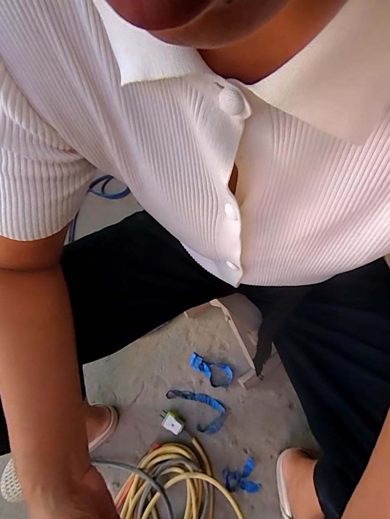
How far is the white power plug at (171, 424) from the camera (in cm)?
69.8
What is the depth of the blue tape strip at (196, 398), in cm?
72.5
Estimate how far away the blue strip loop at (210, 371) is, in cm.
77.0
